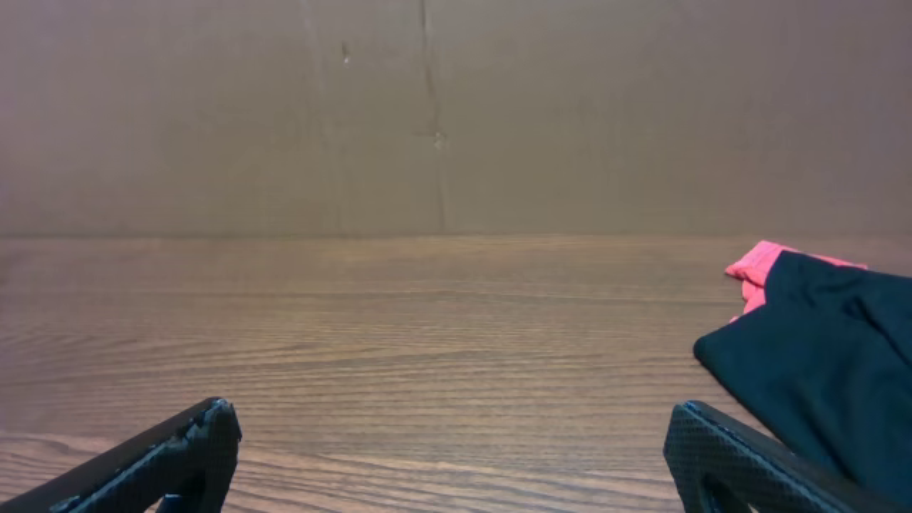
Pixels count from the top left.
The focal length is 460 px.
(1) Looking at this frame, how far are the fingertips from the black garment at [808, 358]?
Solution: 36.4 cm
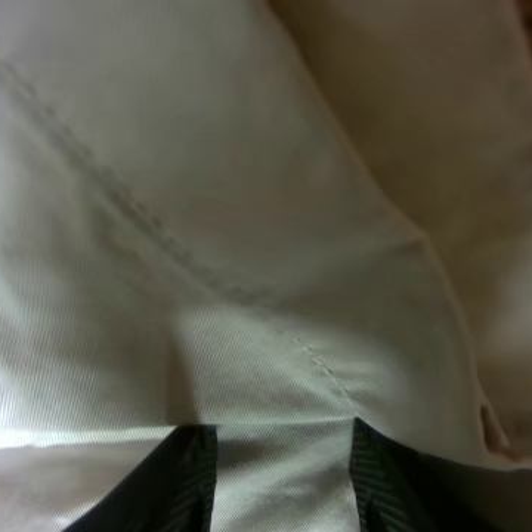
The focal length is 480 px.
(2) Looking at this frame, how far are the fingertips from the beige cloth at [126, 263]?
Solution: 4.9 cm
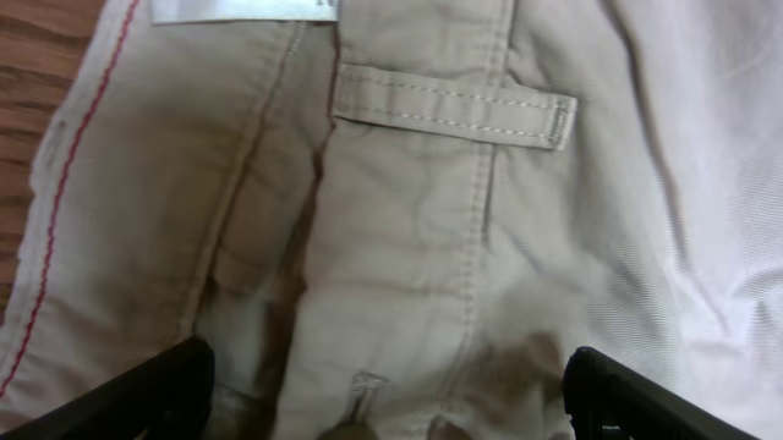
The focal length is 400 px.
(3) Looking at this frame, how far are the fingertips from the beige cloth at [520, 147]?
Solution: 6.2 cm
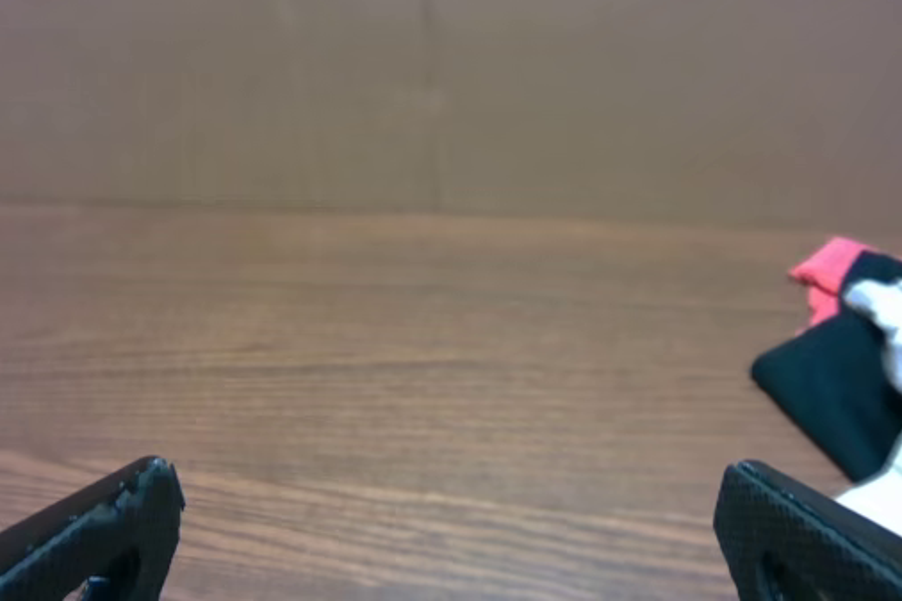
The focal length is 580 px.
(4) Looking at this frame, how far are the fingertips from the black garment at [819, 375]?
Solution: 35.6 cm
